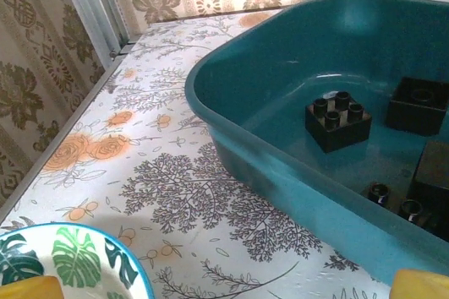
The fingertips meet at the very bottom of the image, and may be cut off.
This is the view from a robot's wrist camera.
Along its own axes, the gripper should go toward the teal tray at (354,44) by 10 centimetres right and 5 centimetres up.
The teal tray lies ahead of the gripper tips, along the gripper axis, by 20 centimetres.
